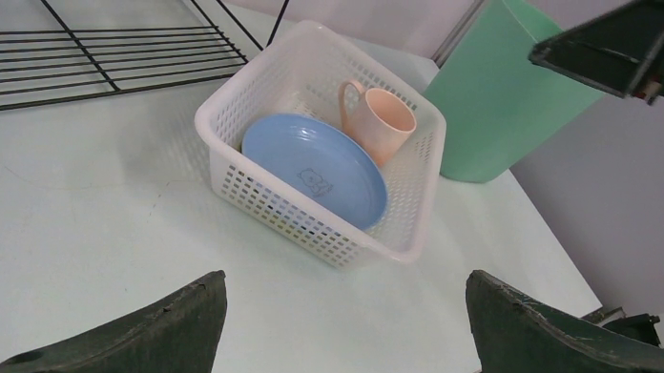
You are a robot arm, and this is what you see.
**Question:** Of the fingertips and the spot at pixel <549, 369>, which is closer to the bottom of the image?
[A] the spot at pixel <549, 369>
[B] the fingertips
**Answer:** A

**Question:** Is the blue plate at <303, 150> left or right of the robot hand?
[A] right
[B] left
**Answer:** B

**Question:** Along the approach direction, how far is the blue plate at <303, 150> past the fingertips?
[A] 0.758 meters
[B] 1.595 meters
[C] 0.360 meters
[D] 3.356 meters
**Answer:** C

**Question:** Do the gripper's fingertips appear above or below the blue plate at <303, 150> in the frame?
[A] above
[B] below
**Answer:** B

